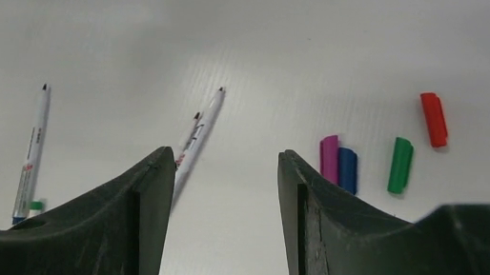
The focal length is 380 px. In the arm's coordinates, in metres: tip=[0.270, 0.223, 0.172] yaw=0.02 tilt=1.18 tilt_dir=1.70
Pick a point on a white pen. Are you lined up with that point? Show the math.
White pen: pixel (34, 152)
Spot straight below the gripper: (283, 187)
Gap right in the image ~ -0.236 m
Gap up in the image ~ 0.034 m
Image right, in the arm's axes = (cos(yaw), sin(yaw)) = (cos(0.02), sin(0.02)) = (1.000, 0.020)
Image up, in the arm's axes = (-sin(yaw), cos(yaw)) = (-0.020, 1.000)
Move = gap right * image right + gap up * image up = -0.236 * (1.000, 0.020) + 0.034 * (-0.020, 1.000) = (-0.237, 0.029) m
Goal = tip + move = (0.270, 0.223) + (-0.237, 0.029) = (0.033, 0.252) m
Length of the move = sqrt((-0.237)**2 + 0.029**2) = 0.239 m
Lined up (within 0.02 m)? 0.239 >= 0.02, so no
